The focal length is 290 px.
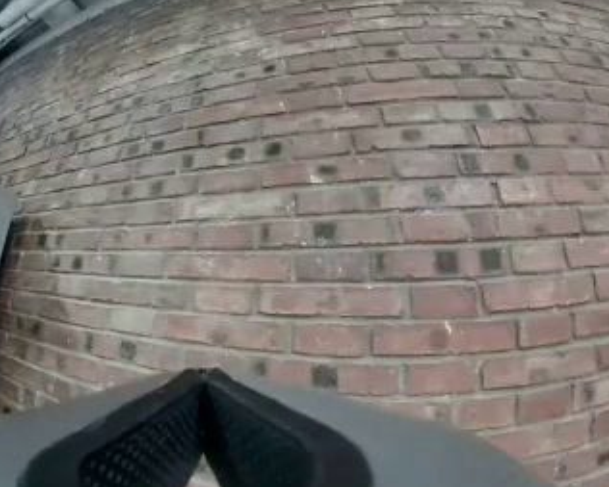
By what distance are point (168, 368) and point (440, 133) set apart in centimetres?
67.2

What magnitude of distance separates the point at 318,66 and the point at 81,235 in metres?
0.702

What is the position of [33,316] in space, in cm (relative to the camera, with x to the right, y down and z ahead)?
(-64.4, 19.9, 49.7)

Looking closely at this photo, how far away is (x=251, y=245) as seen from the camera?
20.42 inches

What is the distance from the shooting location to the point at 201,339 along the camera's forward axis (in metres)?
0.475

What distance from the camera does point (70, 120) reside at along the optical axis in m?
0.682

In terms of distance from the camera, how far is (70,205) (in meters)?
0.581

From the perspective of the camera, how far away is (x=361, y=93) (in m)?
0.597

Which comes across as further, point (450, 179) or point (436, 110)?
point (436, 110)

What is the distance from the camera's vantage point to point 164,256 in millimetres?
524

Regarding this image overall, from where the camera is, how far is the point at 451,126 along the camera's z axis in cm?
56.0

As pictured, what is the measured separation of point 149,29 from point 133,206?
0.732 metres

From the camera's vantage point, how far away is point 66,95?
0.729 metres

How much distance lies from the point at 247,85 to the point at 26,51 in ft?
5.399

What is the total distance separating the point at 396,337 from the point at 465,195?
0.891 ft

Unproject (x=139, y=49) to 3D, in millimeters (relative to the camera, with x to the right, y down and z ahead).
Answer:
(-506, -665, 740)

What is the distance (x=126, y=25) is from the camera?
0.811 meters

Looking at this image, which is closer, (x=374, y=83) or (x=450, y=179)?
(x=450, y=179)

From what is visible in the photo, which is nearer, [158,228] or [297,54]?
[158,228]

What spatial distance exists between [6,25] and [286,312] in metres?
1.845

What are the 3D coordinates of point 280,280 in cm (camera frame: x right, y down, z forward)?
(-3.9, 6.2, 49.9)
